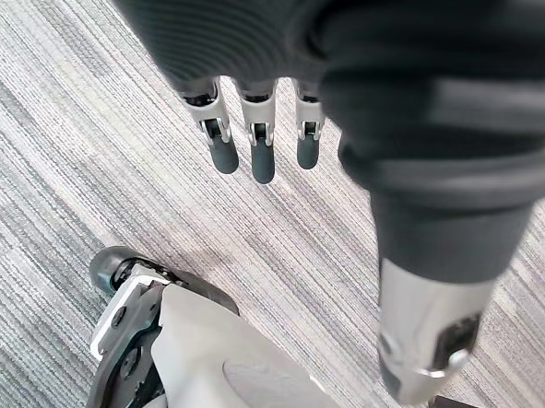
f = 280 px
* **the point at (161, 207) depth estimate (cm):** 45.1
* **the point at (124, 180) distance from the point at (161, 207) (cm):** 6.9
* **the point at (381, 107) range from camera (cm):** 4.8
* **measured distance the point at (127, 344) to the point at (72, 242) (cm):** 29.9
